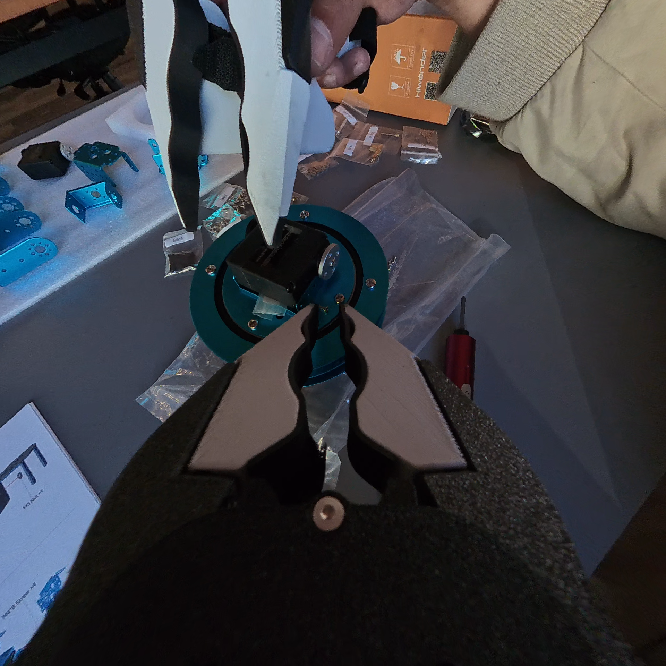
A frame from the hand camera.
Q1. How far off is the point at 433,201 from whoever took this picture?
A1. In this image, the depth of the point at 433,201 is roughly 27.1 centimeters.

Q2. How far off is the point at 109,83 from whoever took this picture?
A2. In this image, the depth of the point at 109,83 is roughly 149.6 centimeters.

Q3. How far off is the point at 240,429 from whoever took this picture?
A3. In this image, the depth of the point at 240,429 is roughly 7.2 centimeters.

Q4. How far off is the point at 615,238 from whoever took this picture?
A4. In this image, the depth of the point at 615,238 is roughly 24.7 centimeters.

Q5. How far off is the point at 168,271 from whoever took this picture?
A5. In this image, the depth of the point at 168,271 is roughly 27.2 centimeters.

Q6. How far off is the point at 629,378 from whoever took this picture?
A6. In this image, the depth of the point at 629,378 is roughly 19.9 centimeters.

